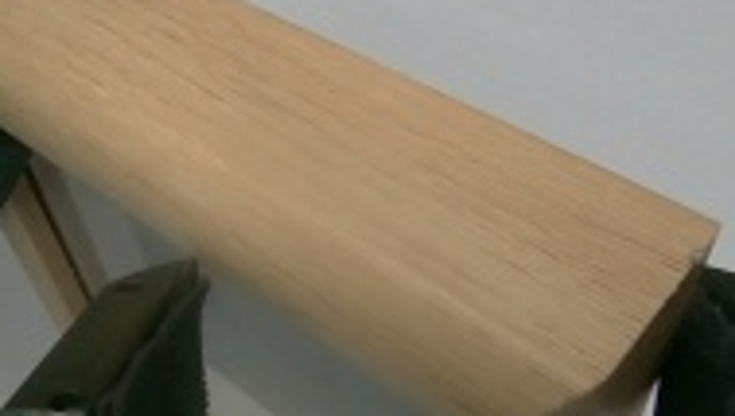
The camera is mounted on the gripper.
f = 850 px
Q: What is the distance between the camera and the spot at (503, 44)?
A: 31.2cm
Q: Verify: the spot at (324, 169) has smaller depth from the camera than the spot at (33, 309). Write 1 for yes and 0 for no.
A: 1
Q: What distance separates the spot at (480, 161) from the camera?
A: 8.2cm
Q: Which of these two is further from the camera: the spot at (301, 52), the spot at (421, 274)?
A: The spot at (301, 52)
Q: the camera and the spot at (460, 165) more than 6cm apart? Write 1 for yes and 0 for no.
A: 1
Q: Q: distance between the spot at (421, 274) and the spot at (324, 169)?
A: 1.6cm
